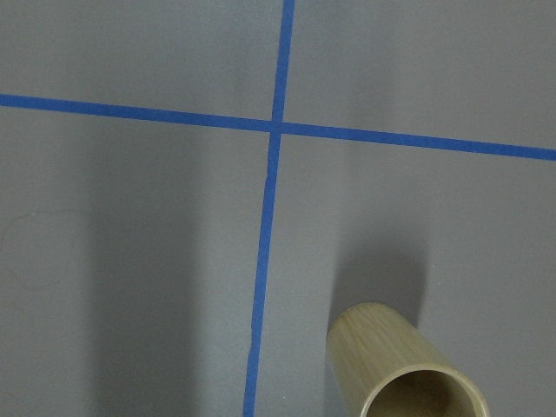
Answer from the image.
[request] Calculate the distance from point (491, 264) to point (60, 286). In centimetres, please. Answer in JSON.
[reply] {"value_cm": 38.9}
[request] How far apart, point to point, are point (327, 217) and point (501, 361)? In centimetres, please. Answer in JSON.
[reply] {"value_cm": 21.5}
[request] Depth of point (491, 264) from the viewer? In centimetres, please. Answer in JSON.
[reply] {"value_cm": 37.1}
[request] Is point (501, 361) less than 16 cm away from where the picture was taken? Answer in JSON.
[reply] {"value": false}
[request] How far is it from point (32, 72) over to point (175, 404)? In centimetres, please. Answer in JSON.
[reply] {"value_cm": 31.6}
